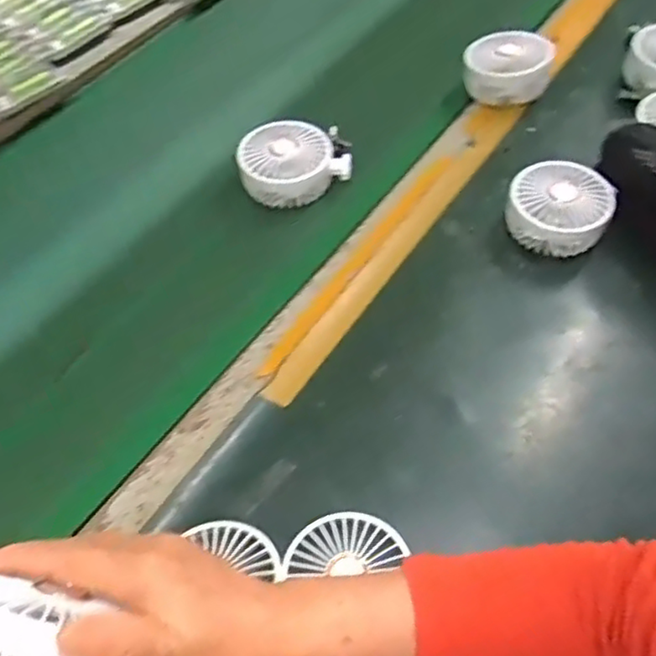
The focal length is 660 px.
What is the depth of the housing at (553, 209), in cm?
59.1
